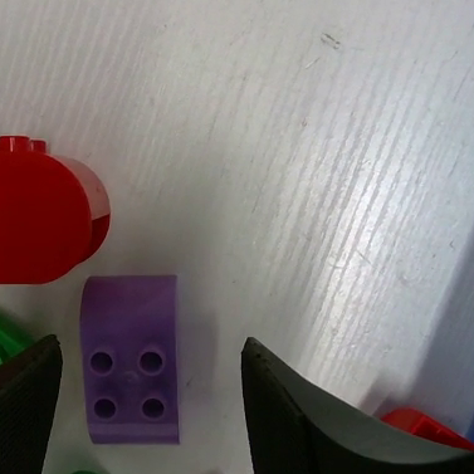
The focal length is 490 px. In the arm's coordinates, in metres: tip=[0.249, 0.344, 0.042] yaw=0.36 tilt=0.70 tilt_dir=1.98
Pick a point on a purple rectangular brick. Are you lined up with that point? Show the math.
Purple rectangular brick: pixel (126, 311)
Spot straight below the gripper: (150, 343)
Offset right in the image: about -0.008 m
Offset up in the image: about 0.009 m
Image right, in the arm's axes = (cos(yaw), sin(yaw)) = (cos(0.36), sin(0.36)) = (0.936, 0.352)
Image up, in the arm's axes = (-sin(yaw), cos(yaw)) = (-0.352, 0.936)
Move = offset right * image right + offset up * image up = -0.008 * (0.936, 0.352) + 0.009 * (-0.352, 0.936) = (-0.011, 0.006) m
New position = tip + move = (0.249, 0.344) + (-0.011, 0.006) = (0.238, 0.350) m
Length of the move = sqrt((-0.011)^2 + 0.006^2) = 0.013 m
Lined up (within 0.02 m)? 0.013 < 0.02, so yes
